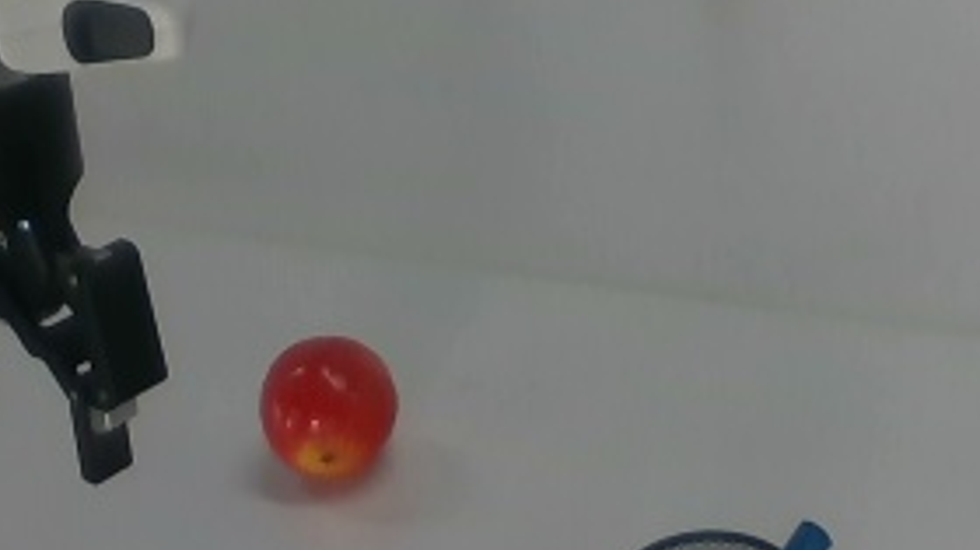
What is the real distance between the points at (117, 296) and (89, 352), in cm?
2.4
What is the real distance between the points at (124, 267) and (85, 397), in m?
0.056
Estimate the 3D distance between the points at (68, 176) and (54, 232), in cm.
2.2
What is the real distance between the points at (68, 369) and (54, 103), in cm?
10.2
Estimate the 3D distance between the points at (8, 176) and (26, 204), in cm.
1.4
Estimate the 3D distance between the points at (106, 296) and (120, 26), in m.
0.100
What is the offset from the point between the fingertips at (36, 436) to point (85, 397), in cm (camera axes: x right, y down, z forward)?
3.0, -1.7, -6.3
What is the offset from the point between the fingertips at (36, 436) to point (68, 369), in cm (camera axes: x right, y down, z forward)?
2.4, -2.7, -6.4
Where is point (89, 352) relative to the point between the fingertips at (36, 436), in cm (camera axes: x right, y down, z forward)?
3.4, -3.4, -7.9
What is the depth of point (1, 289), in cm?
80.7
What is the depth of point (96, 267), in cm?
78.2
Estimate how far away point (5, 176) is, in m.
0.778
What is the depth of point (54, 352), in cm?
81.0
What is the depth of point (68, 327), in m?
0.817
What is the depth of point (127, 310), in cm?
79.5
